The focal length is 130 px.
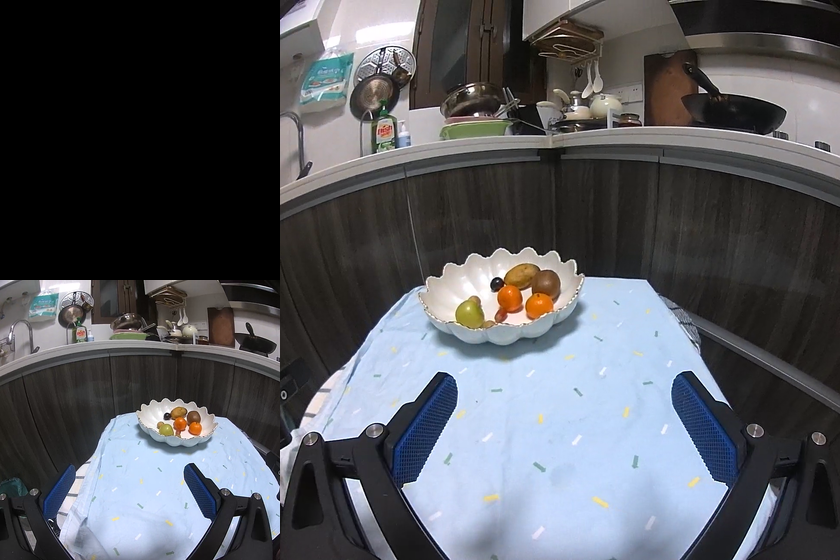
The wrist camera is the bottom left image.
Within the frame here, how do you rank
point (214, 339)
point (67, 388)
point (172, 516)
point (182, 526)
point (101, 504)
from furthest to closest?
1. point (214, 339)
2. point (67, 388)
3. point (101, 504)
4. point (172, 516)
5. point (182, 526)

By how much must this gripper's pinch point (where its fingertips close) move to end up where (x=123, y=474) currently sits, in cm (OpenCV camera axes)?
(-2.8, 9.0, 16.8)

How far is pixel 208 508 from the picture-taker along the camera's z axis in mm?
61

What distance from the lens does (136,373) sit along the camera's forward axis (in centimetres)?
65.1

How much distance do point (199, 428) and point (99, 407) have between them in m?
0.45

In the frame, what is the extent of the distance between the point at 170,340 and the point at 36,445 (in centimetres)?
138.5

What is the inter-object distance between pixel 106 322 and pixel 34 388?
0.93m

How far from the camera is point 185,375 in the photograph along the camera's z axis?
2.464 ft

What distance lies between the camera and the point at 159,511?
209 millimetres

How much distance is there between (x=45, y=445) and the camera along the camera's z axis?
20.03 inches

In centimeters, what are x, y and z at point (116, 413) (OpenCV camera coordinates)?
(-12.3, -3.2, 67.6)

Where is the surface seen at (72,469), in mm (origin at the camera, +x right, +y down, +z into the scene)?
(-55, 40, 92)

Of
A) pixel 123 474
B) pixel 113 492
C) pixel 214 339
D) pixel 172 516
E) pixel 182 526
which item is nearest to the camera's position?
pixel 182 526

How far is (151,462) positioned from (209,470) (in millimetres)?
164

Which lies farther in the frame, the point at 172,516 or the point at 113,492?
the point at 113,492

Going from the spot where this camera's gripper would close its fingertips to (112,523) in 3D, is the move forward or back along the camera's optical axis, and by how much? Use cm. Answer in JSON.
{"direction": "forward", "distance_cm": 5.6}

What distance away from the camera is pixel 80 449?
62.9cm

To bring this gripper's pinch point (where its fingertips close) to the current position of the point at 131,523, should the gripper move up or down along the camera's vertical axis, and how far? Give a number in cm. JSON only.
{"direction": "down", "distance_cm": 14.7}

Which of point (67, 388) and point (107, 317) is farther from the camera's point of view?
point (107, 317)

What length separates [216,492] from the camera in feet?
0.21

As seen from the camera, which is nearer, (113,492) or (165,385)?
(113,492)

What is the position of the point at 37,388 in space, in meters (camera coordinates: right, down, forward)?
(-0.410, -0.138, 0.409)

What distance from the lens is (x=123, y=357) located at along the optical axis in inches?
22.72

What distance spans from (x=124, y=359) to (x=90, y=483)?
0.54 meters

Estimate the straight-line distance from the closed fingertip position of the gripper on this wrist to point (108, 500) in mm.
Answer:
169

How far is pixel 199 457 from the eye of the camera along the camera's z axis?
1.147 feet

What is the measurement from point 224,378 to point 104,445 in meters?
0.62
